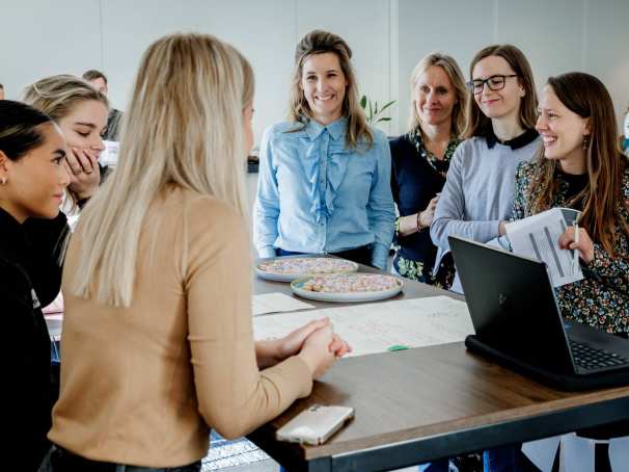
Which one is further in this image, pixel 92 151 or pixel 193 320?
pixel 92 151

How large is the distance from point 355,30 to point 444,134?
4.49m

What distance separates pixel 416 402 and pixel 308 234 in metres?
1.57

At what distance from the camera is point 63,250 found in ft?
6.83

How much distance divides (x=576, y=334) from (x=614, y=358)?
222 millimetres

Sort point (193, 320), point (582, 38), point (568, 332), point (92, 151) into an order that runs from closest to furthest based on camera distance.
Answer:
point (193, 320) → point (568, 332) → point (92, 151) → point (582, 38)

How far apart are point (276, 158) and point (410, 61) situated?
15.3 ft

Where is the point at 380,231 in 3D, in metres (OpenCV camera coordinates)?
(0.26, -0.02, 2.82)

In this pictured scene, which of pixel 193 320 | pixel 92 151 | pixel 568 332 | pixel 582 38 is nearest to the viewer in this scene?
pixel 193 320

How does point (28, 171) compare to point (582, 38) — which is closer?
point (28, 171)

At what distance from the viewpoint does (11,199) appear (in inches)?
68.4

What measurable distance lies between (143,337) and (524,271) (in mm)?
649

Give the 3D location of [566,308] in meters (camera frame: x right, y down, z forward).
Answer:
(0.69, 0.20, 2.00)

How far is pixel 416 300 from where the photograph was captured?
1.90 meters

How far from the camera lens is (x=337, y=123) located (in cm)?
280

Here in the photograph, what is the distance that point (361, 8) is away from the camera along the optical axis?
707cm

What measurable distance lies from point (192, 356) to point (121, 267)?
17 centimetres

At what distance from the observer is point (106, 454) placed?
1.10m

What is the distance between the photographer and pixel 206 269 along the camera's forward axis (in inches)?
42.5

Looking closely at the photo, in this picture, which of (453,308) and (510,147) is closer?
(453,308)

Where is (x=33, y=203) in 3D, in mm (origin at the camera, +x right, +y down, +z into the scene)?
(-685, -80, 1774)

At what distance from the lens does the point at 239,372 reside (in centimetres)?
108

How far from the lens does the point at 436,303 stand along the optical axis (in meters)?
1.88
